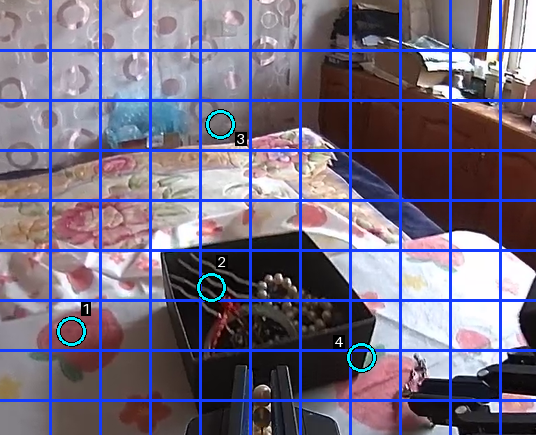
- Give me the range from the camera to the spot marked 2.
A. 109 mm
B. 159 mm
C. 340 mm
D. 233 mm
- C
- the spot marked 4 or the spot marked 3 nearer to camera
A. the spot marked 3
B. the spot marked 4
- B
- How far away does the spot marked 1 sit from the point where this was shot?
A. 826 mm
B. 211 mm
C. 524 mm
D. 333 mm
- D
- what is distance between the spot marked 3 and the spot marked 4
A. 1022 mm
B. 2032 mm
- B
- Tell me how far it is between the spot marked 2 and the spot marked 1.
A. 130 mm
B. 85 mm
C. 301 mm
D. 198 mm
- A
